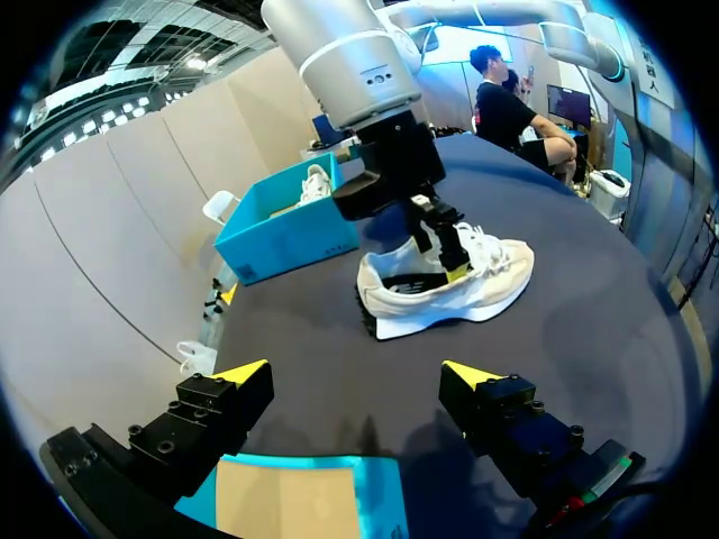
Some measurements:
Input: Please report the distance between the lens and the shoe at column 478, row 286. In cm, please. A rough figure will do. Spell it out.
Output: twenty-nine centimetres
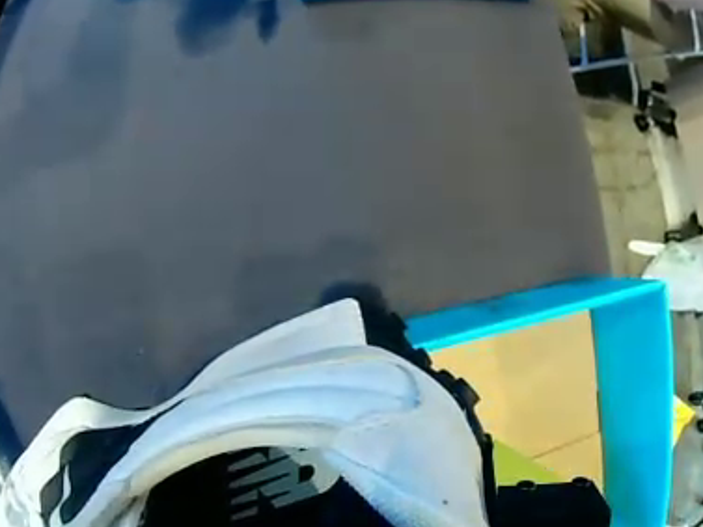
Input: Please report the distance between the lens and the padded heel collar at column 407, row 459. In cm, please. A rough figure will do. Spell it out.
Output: eight centimetres
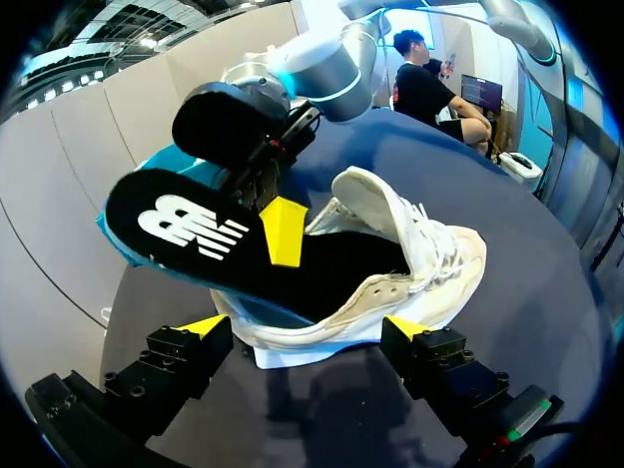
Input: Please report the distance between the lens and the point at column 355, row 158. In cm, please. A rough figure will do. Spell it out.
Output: forty-eight centimetres
